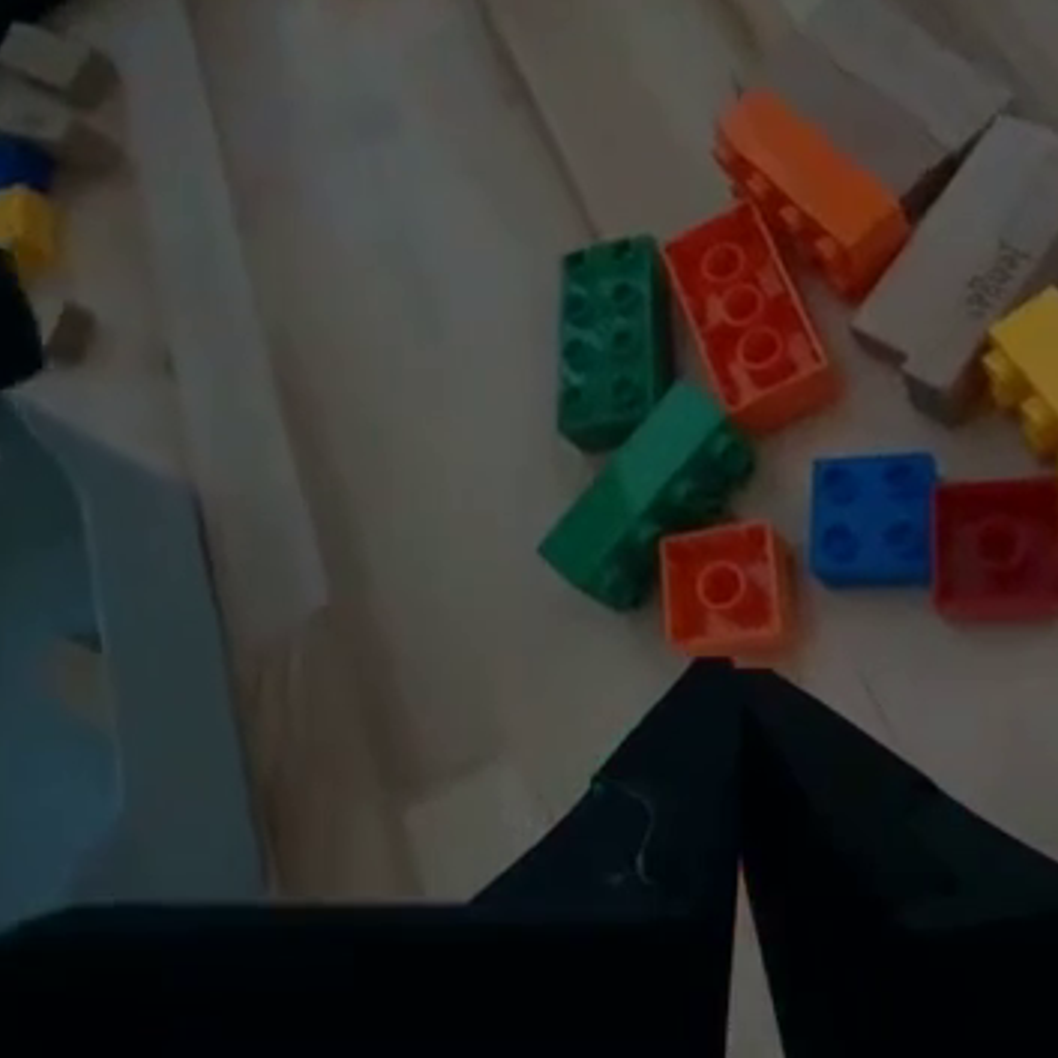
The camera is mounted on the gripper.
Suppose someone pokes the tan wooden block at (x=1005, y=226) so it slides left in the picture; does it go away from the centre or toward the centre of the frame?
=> Toward the centre.
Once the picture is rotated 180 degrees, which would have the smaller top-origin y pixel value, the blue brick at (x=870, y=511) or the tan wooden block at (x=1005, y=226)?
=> The blue brick.
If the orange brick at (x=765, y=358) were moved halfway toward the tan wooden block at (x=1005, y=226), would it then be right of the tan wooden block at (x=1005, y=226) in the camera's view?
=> No.
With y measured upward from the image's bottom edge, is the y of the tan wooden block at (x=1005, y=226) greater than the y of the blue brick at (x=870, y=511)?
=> Yes.
